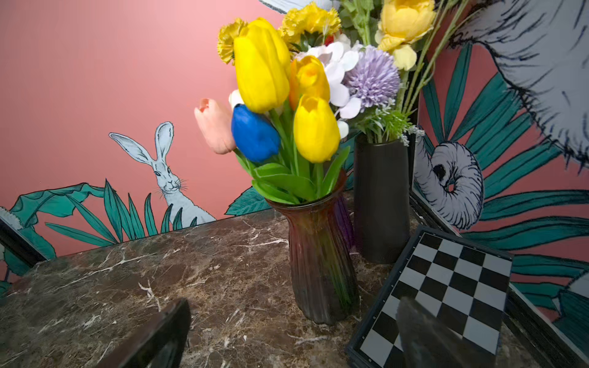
### width of the yellow tulips, in cm? Number only.
4.0

### Compute the depth of the black cylindrical vase in camera coordinates. (in cm) Number only.
31.6

### Could you work out the distance between the blue tulip at (x=255, y=134) and the lilac pompom bloom at (x=371, y=75), in cm? Number only.
12.8

